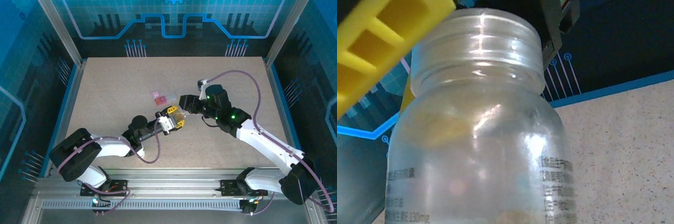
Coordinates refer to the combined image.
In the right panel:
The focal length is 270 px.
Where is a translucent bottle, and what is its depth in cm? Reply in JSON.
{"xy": [480, 178], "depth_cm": 5.2}
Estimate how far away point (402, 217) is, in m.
0.055
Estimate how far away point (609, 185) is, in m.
0.351
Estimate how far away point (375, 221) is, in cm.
59.4
